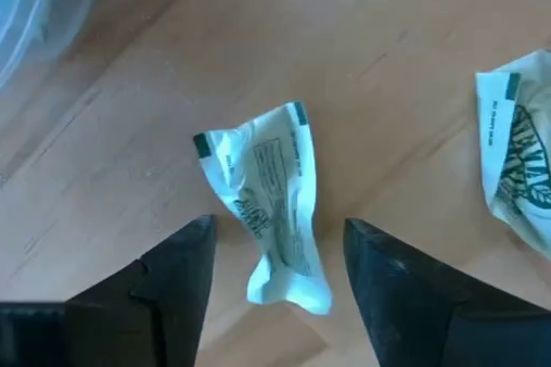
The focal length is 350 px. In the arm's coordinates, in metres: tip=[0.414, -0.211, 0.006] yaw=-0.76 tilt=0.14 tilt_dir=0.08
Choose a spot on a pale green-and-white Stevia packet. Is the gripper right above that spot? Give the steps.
Pale green-and-white Stevia packet: pixel (271, 182)
Going straight down, the gripper lands at: (284, 236)
Offset right in the picture ≈ -0.006 m
Offset up in the picture ≈ 0.019 m
Picture right, in the arm's axes = (cos(yaw), sin(yaw)) = (cos(-0.76), sin(-0.76)) = (0.725, -0.689)
Picture up, in the arm's axes = (-sin(yaw), cos(yaw)) = (0.689, 0.725)
Move = offset right × picture right + offset up × picture up = -0.006 × (0.725, -0.689) + 0.019 × (0.689, 0.725) = (0.009, 0.018) m
New position = tip + move = (0.414, -0.211) + (0.009, 0.018) = (0.423, -0.193) m
Length of the move = √(0.009² + 0.018²) = 0.02012 m
Lined up (within 0.02 m)? 0.02012 ≥ 0.02, so no
